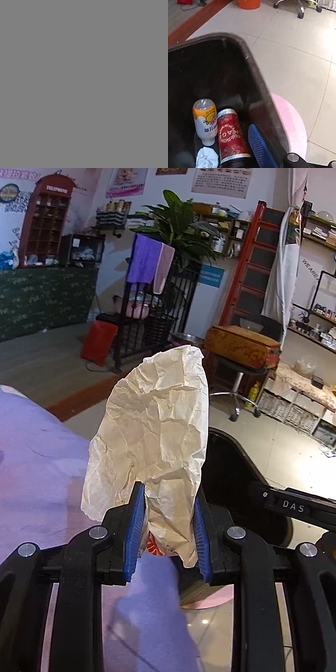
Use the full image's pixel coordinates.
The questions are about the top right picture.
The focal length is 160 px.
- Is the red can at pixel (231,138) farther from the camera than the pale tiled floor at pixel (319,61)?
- no
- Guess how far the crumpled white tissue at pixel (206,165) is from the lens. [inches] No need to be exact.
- Its depth is about 15in.
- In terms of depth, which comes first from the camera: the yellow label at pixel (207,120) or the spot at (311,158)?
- The yellow label at pixel (207,120), I think.
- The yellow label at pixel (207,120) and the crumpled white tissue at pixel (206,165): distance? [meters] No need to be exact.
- About 0.13m.
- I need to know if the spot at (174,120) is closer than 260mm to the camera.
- no
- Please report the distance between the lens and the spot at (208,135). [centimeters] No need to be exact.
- Around 41cm.
